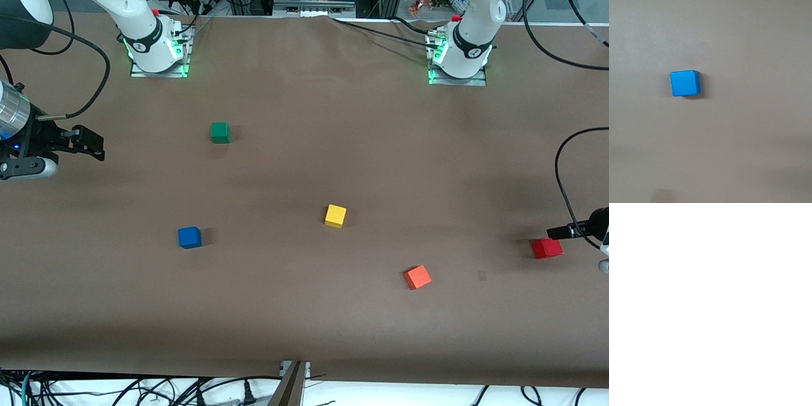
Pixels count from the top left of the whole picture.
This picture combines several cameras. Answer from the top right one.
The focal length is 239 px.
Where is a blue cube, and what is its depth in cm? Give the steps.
Pixel: (685, 83)
Endpoints: (684, 70), (686, 96)
Size in pixels = sqrt((686 - 684)^2 + (96 - 70)^2) = 26 px
True size ≈ 5.1 cm
Depth = focal length * true size / size in pixels = 239 * 5.1 / 26 = 46.9 cm
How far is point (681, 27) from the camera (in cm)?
50.3
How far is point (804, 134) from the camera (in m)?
0.536
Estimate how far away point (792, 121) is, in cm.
53.1
